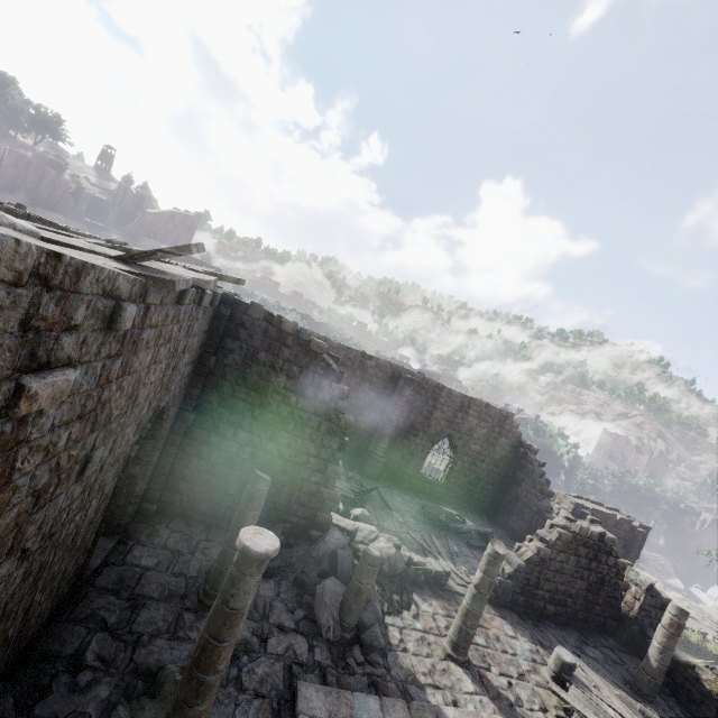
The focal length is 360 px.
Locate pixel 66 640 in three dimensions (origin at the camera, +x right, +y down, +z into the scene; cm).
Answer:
(-544, 524, 669)

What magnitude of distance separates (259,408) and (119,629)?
5815 millimetres

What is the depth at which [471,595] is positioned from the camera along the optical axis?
33.0 feet

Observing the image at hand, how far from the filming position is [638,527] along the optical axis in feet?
84.1

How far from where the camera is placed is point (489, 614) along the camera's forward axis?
12.8 metres

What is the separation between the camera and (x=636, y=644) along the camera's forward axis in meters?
14.2

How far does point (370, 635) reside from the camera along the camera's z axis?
9305mm

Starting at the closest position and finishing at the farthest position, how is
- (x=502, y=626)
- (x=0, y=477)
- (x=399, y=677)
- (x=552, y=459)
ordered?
1. (x=0, y=477)
2. (x=399, y=677)
3. (x=502, y=626)
4. (x=552, y=459)

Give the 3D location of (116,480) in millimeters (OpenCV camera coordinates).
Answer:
(-4982, 2497, 7363)

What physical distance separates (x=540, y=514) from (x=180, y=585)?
19.2m

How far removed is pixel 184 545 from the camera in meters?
10.1

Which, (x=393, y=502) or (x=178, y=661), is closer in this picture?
(x=178, y=661)

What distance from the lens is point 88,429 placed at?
5109 millimetres

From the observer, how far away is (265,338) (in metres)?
11.0

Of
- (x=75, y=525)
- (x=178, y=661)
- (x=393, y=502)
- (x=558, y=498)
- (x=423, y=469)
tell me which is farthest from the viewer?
(x=423, y=469)

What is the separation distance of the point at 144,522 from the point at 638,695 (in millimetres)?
16183

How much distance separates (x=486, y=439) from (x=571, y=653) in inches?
492

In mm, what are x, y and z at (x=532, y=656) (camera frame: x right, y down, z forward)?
(5556, 9548, 11508)

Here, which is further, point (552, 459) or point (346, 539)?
point (552, 459)

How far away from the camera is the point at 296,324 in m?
11.0

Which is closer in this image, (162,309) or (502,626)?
(162,309)

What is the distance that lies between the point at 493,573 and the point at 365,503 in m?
7.77

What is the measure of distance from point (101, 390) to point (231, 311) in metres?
5.90
